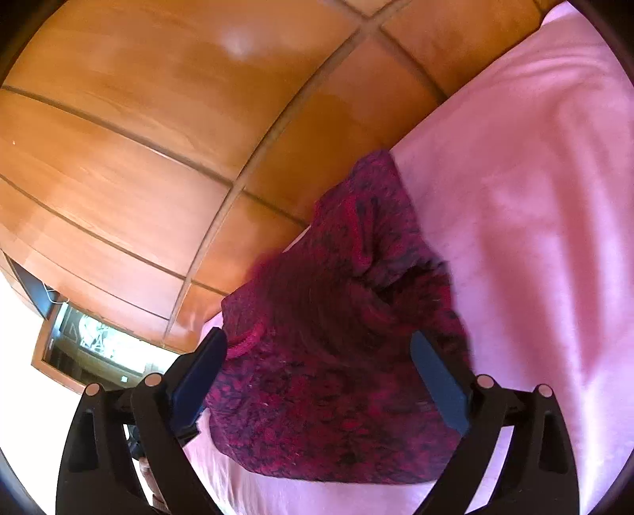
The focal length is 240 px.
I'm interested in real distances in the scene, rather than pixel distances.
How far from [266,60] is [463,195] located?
13.30 inches

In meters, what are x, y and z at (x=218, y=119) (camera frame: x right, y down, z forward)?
(-0.167, -0.253, 0.344)

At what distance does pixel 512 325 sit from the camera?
0.11 m

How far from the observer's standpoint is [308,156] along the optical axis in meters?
0.44

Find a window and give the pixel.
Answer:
(91, 345)

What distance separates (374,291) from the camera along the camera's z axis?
0.21 meters

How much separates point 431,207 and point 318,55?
0.967 feet

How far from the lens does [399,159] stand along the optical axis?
12.20 inches

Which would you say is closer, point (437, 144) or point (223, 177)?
point (437, 144)

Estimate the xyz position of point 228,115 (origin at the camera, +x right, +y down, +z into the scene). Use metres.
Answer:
(-0.148, -0.256, 0.342)

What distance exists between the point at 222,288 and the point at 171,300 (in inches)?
8.92

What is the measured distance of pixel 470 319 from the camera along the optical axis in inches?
5.57

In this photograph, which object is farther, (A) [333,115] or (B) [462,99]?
(A) [333,115]

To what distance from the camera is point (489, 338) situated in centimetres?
12.5

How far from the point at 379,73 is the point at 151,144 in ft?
1.40

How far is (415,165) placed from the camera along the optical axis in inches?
10.77

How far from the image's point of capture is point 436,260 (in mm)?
184
